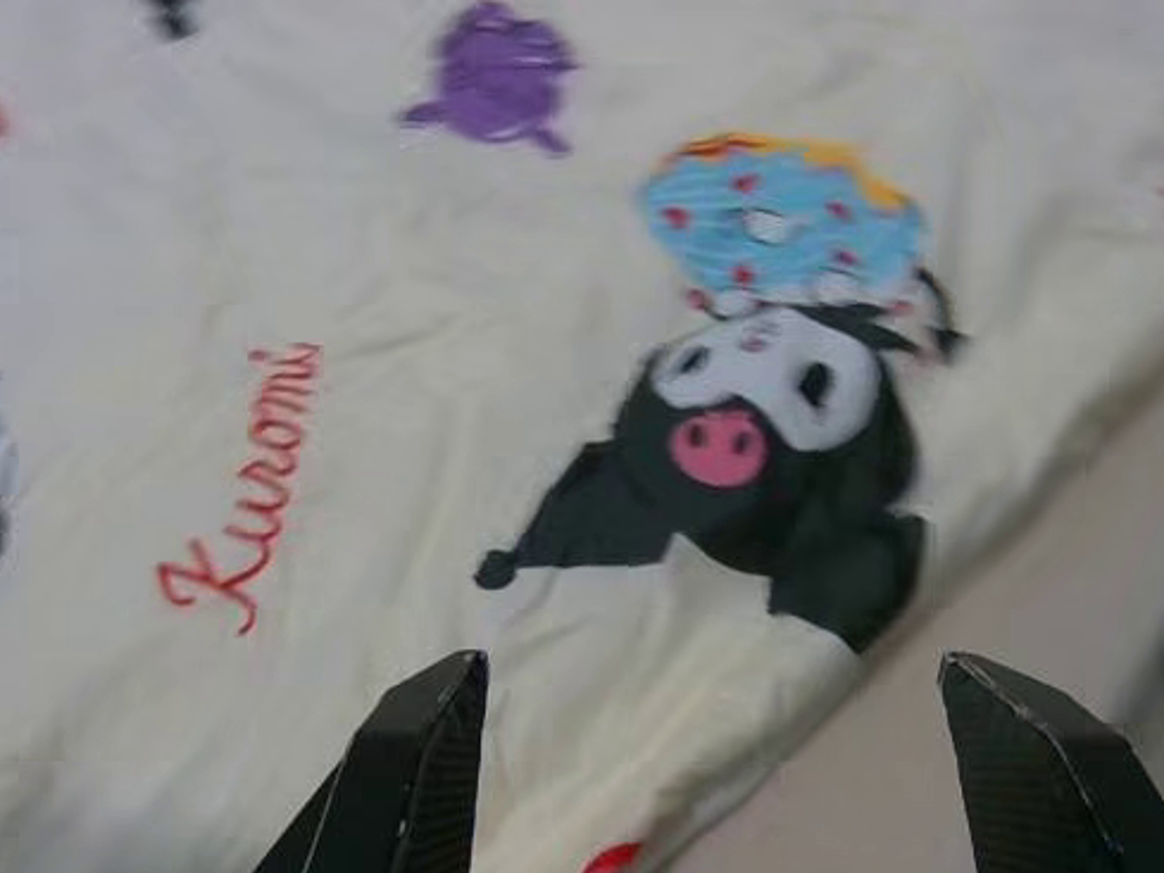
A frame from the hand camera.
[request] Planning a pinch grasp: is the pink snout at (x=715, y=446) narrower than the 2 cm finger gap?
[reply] no
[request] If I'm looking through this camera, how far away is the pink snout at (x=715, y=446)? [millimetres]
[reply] approximately 421 mm
